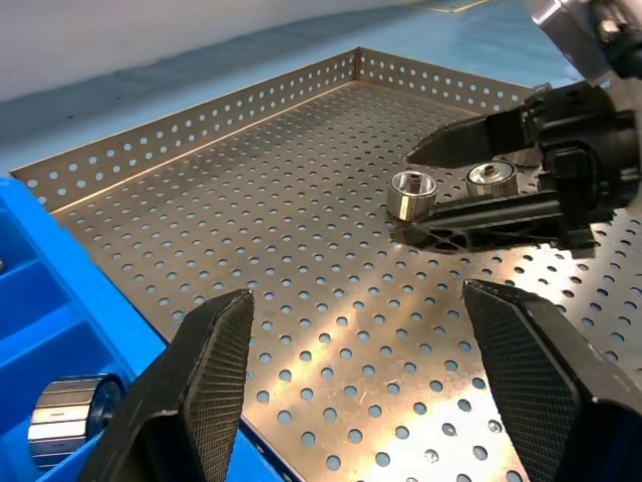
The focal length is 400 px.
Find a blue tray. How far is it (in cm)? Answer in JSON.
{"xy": [81, 335], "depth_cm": 18.2}
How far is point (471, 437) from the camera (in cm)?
18.7
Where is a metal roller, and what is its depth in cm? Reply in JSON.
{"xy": [411, 188], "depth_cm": 31.8}
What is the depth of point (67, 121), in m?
0.429
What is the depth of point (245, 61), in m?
0.552
